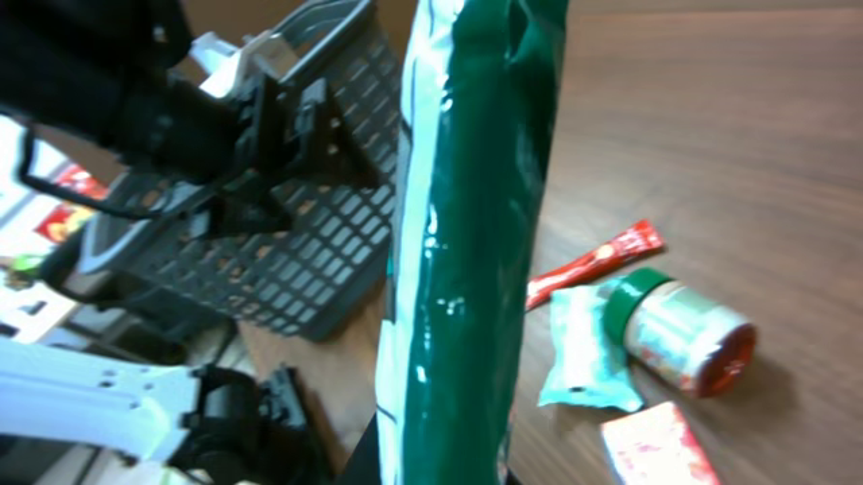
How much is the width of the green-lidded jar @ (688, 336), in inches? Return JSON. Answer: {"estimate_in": 2.5}
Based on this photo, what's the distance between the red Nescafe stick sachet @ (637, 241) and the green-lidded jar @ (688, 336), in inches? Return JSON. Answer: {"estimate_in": 5.8}
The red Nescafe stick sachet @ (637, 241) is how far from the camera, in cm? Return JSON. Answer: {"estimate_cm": 42.0}
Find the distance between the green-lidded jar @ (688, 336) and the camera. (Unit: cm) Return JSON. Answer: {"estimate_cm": 29.1}
